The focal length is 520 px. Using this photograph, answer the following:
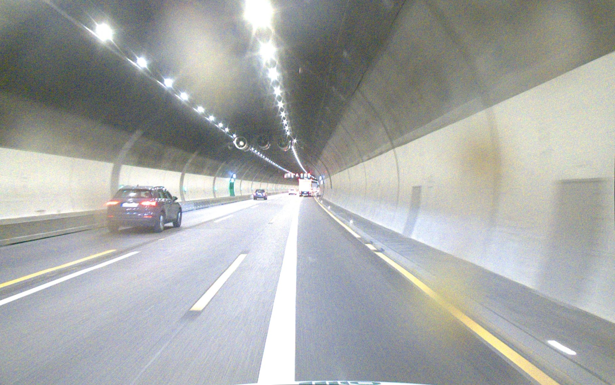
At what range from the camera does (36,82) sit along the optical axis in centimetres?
2133

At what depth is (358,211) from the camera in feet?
103

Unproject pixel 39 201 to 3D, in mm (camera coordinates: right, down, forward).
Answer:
(-13522, 585, 25577)

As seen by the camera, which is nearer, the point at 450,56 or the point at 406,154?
the point at 450,56

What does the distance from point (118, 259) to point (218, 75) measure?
22.0 m

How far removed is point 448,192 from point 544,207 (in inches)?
205

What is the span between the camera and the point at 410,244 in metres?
14.2

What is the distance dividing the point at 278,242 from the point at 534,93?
358 inches

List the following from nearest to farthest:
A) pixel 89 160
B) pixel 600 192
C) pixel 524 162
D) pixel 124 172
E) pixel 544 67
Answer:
pixel 600 192
pixel 544 67
pixel 524 162
pixel 89 160
pixel 124 172

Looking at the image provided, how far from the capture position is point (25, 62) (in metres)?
19.5

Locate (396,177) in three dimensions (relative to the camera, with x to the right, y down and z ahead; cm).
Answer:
(333, -45, 2051)

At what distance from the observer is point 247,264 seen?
1091 cm

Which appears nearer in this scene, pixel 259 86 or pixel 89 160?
pixel 89 160

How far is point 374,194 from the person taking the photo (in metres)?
26.2

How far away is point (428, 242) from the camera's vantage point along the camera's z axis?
14.3 m

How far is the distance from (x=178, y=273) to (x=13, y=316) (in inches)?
136

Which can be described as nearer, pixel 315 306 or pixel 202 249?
pixel 315 306

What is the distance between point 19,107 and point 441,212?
1797cm

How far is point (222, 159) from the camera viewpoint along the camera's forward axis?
7268 cm

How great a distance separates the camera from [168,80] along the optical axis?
3039 centimetres

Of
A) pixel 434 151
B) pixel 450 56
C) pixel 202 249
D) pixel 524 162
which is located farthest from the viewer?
pixel 434 151

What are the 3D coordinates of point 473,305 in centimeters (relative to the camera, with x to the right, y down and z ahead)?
(212, 145, 681)

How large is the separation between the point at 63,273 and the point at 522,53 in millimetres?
8631
